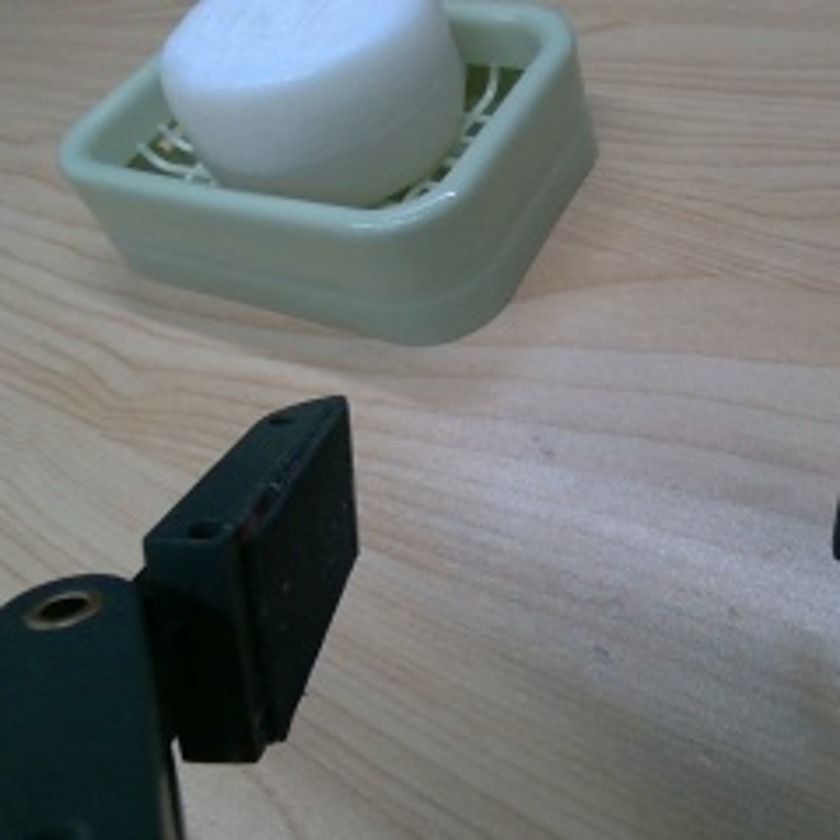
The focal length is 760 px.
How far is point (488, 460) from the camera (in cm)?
15.1
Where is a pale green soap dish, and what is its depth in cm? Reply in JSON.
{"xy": [404, 271], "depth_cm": 15.4}
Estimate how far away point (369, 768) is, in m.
0.12
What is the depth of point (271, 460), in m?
0.08
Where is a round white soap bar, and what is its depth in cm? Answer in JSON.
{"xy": [309, 82], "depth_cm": 15.1}
